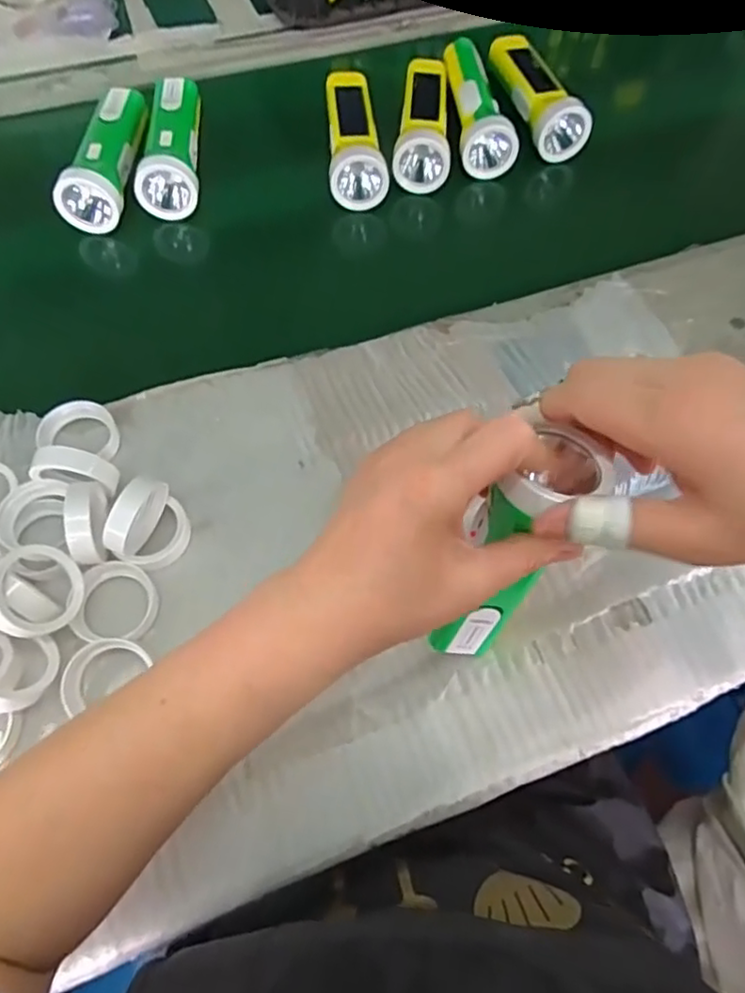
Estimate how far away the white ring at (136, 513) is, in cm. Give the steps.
Endpoints: (155, 480), (115, 557)
Physical size ≈ 5.5 cm
Size in the image = √((155 - 115)² + (557 - 480)²) = 87 px
Focal length ≈ 620 px
Distance from the camera = focal length × physical size / size in the image = 620 × 5.5 / 87 = 39.2 cm
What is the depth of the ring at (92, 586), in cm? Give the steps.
Endpoints: (70, 623), (154, 622)
Physical size ≈ 5.3 cm
Size in the image = √((154 - 70)² + (623 - 622)²) = 84 px
Distance from the camera = focal length × physical size / size in the image = 620 × 5.3 / 84 = 39.1 cm
